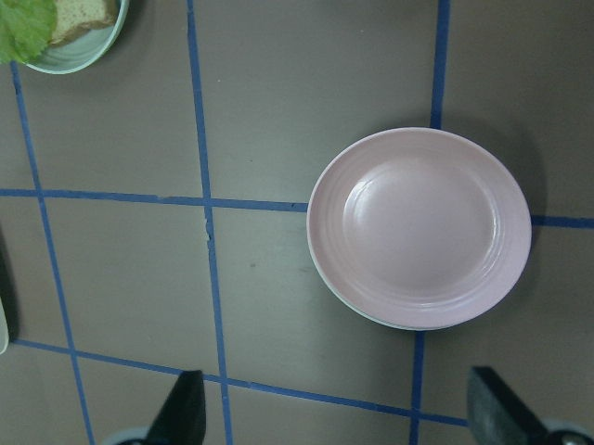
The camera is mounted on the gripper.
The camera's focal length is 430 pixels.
Point 288,33 sits 16.2 inches from the camera.
A straight line from point 159,169 to point 385,29 would be 11.2 inches long.
The distance between the lens and point 165,209 is 20.0 inches.
The scene depth at point 159,169 is 19.5 inches.
The distance from the camera to point 553,218 comes out to 15.4 inches.
